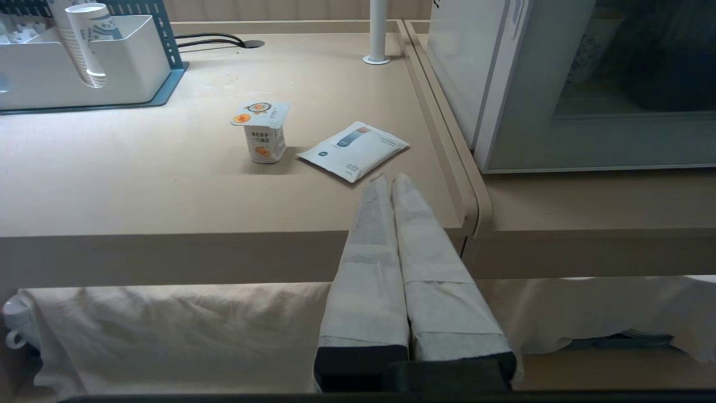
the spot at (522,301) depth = 69.4 cm
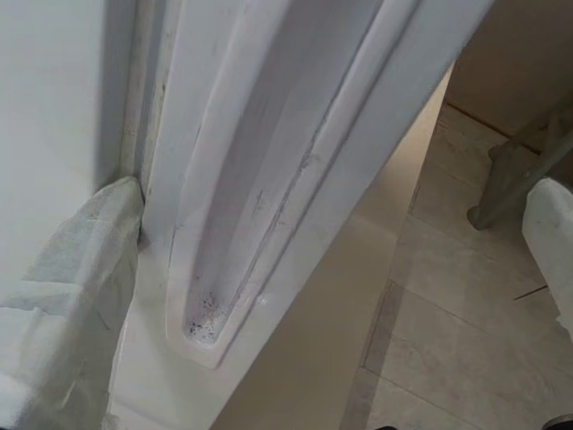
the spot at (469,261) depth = 169.4 cm
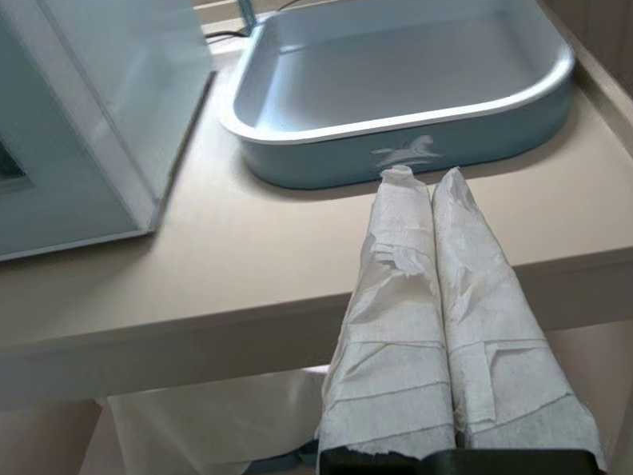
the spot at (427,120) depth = 42.8 cm
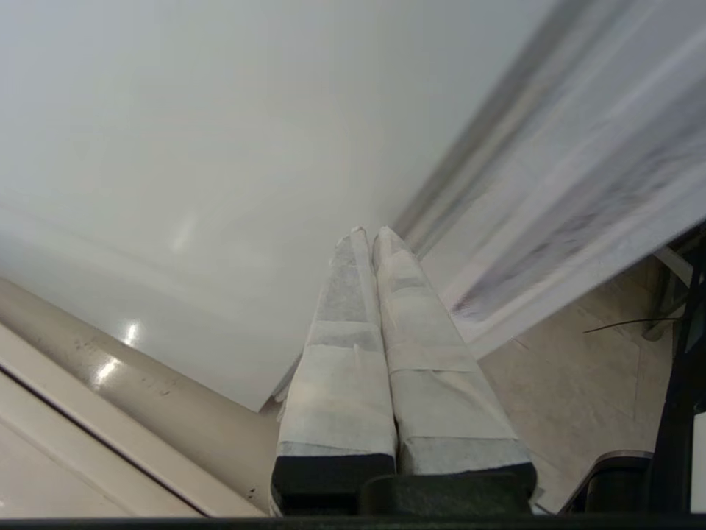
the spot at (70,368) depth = 26.7 cm
